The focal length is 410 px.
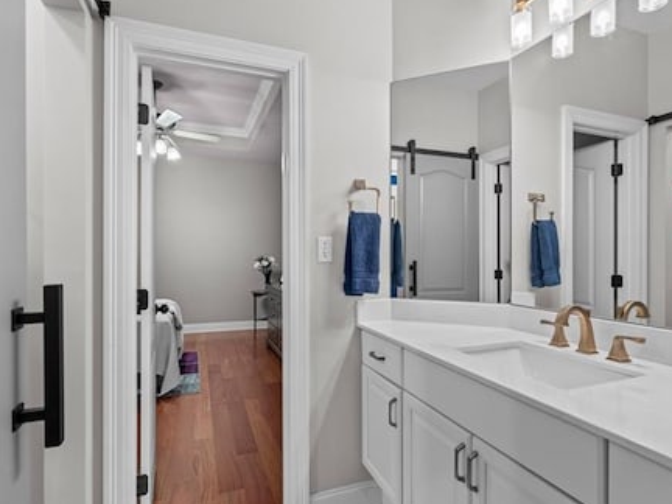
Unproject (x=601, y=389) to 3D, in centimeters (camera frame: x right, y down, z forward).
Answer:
(67, 35, 104)

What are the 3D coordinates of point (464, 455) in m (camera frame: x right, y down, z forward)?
(0.38, 0.61, 1.23)

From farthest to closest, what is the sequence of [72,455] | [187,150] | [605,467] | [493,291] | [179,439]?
[187,150] → [179,439] → [493,291] → [72,455] → [605,467]

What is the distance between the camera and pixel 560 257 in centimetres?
162

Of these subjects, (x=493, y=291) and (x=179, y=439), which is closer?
(x=493, y=291)

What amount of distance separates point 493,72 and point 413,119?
16.1 inches

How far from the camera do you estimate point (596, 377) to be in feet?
4.21

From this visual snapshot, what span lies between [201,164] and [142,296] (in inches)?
181

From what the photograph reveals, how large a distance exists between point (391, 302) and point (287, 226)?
25.2 inches

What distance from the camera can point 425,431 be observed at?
143 cm

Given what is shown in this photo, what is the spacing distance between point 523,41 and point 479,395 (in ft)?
4.92

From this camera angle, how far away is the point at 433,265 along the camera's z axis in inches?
78.9

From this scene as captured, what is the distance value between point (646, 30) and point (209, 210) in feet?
18.0

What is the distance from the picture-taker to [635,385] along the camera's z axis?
106cm

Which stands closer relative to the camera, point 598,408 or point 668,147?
point 598,408

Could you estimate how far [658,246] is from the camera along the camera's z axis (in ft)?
4.21

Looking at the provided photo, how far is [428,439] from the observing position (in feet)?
4.64

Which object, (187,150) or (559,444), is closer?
(559,444)

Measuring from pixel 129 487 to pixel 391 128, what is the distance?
1884 mm

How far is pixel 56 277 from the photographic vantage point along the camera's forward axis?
1466 mm

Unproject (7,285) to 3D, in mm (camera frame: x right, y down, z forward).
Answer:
(-514, 52, 661)

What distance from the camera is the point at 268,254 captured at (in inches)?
249

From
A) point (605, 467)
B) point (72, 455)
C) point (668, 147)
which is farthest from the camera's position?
point (72, 455)
